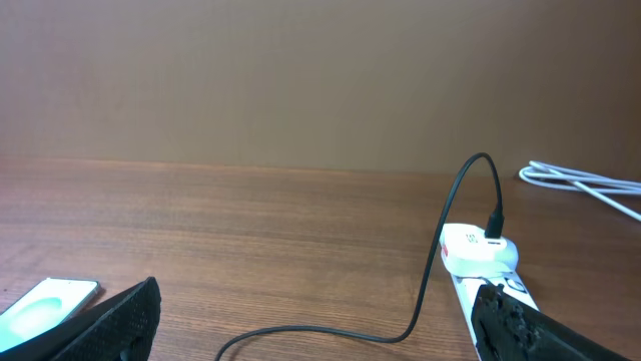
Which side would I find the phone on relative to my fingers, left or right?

Left

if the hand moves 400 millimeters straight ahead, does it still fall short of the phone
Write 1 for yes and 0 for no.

0

